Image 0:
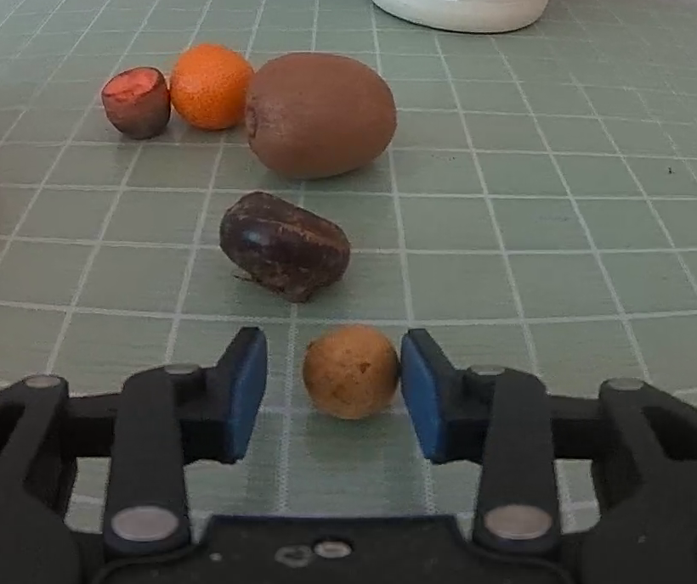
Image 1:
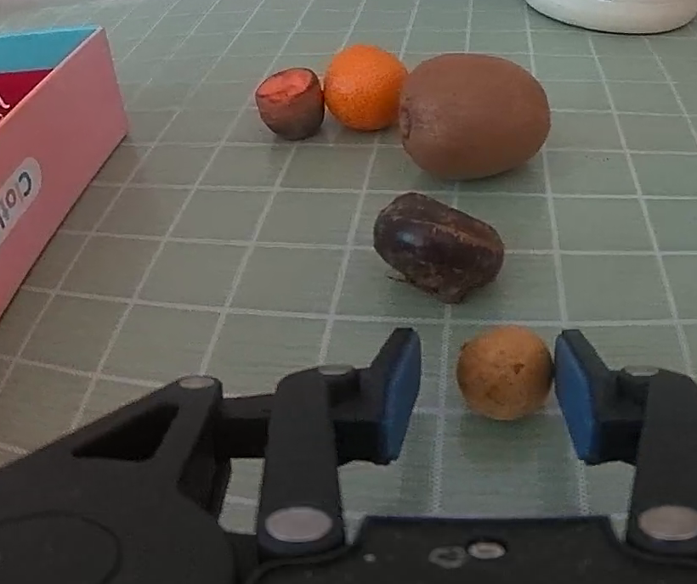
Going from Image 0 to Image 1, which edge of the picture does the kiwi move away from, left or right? left
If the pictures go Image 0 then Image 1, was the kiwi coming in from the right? no
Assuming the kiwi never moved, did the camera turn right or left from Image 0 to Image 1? left
